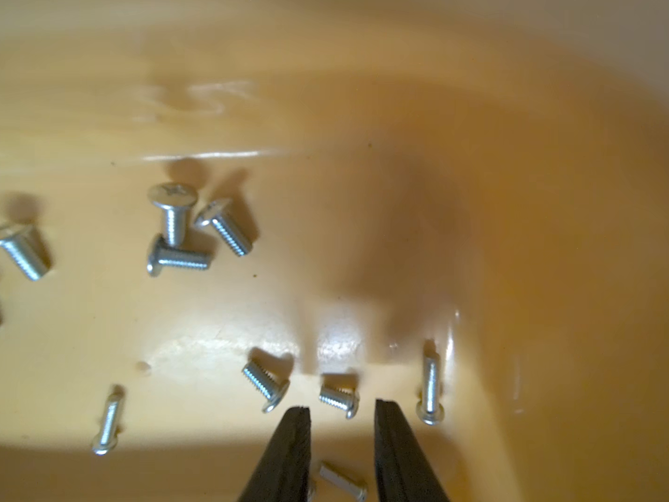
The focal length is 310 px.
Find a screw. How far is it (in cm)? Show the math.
Location: (8, 236)
Edge pixels: (11, 257), (33, 226)
Apparent size = sqrt((33 - 11)^2 + (257 - 226)^2) = 38 px
Real size ≈ 1.0 cm
Distance from the camera = focal length * real size / apparent size = 310 * 1.0 / 38 = 8.2 cm
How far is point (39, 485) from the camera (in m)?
0.129
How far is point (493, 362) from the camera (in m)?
0.107
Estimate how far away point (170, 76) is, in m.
0.078
